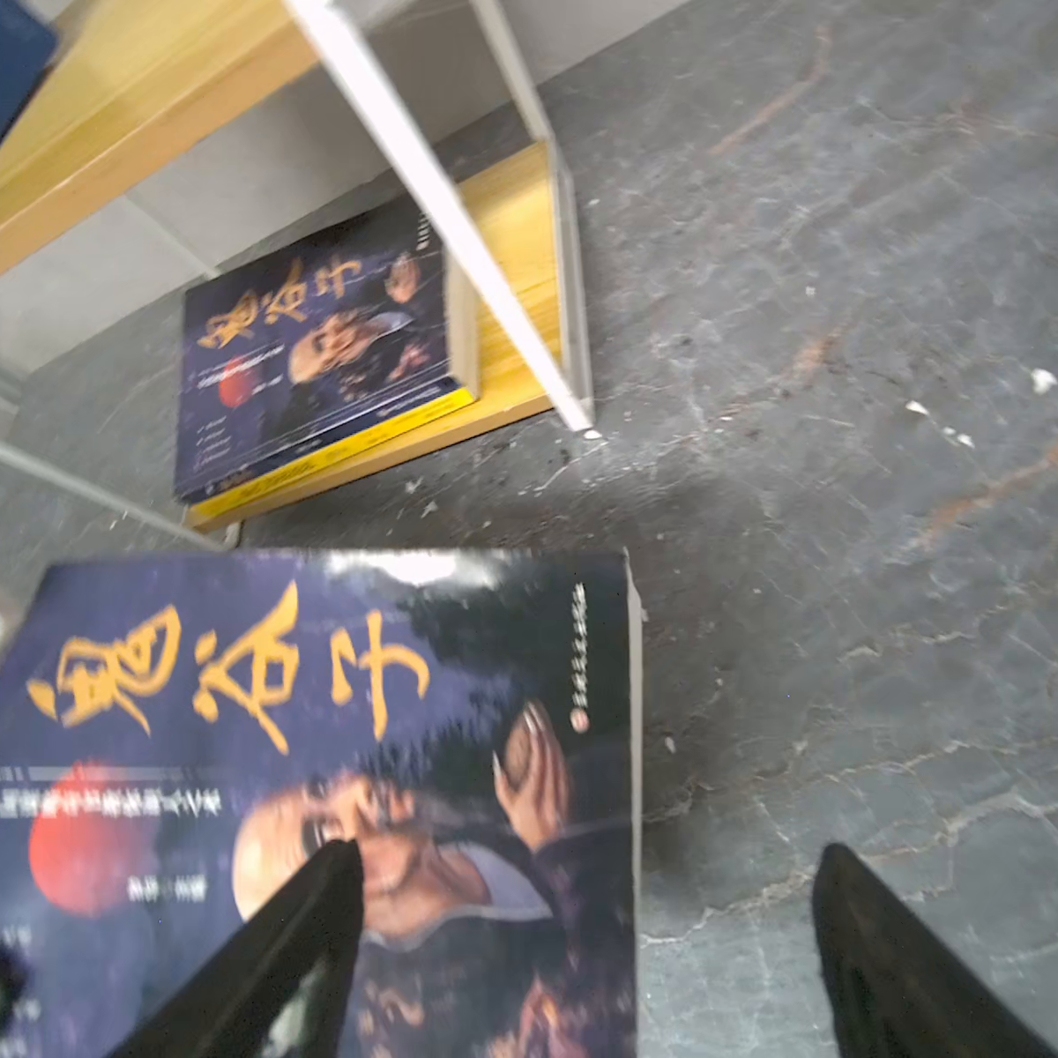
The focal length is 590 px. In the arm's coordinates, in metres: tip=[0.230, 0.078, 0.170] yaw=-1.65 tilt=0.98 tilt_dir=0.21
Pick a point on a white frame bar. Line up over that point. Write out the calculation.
White frame bar: pixel (384, 126)
Where the gripper would land: (758, 854)
Gap right in the picture ≈ -0.064 m
Gap up in the picture ≈ 0.192 m
Picture right, in the arm's axes = (cos(yaw), sin(yaw)) = (cos(-1.65), sin(-1.65)) = (-0.079, -0.997)
Picture up, in the arm's axes = (-sin(yaw), cos(yaw)) = (0.997, -0.079)
Move = gap right * picture right + gap up * picture up = -0.064 * (-0.079, -0.997) + 0.192 * (0.997, -0.079) = (0.196, 0.049) m
Goal = tip + move = (0.230, 0.078) + (0.196, 0.049) = (0.426, 0.127) m
Length of the move = sqrt(0.196^2 + 0.049^2) = 0.202 m
Already lined up (within 0.02 m)? 0.202 >= 0.02, so no
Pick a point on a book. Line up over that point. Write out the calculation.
Book: pixel (331, 343)
Where the gripper would land: (758, 854)
Gap right in the picture ≈ -0.211 m
Gap up in the picture ≈ 0.252 m
Picture right, in the arm's axes = (cos(yaw), sin(yaw)) = (cos(-1.65), sin(-1.65)) = (-0.079, -0.997)
Picture up, in the arm's axes = (-sin(yaw), cos(yaw)) = (0.997, -0.079)
Move = gap right * picture right + gap up * picture up = -0.211 * (-0.079, -0.997) + 0.252 * (0.997, -0.079) = (0.268, 0.190) m
Goal = tip + move = (0.230, 0.078) + (0.268, 0.190) = (0.498, 0.268) m
Length of the move = sqrt(0.268^2 + 0.190^2) = 0.329 m
Already lined up (within 0.02 m)? 0.329 >= 0.02, so no
